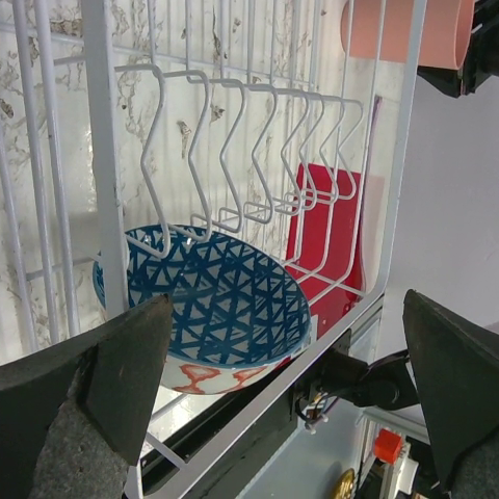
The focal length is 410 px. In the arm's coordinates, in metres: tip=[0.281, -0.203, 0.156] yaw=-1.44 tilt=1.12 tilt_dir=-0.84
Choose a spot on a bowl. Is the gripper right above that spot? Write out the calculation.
Bowl: at (212, 307)
Where the gripper would land: (57, 240)
Error right in the image ~ 0.064 m
Error up in the image ~ -0.057 m
Image right, in the arm's axes = (cos(yaw), sin(yaw)) = (cos(-1.44), sin(-1.44)) = (0.130, -0.991)
Image up, in the arm's axes = (-sin(yaw), cos(yaw)) = (0.991, 0.130)
Move = error right * image right + error up * image up = 0.064 * (0.130, -0.991) + (-0.057) * (0.991, 0.130) = (-0.048, -0.071) m
Goal = tip + move = (0.281, -0.203) + (-0.048, -0.071) = (0.233, -0.274) m
Length of the move = sqrt((-0.048)**2 + (-0.071)**2) = 0.086 m
Lined up (within 0.02 m)? 0.086 >= 0.02, so no
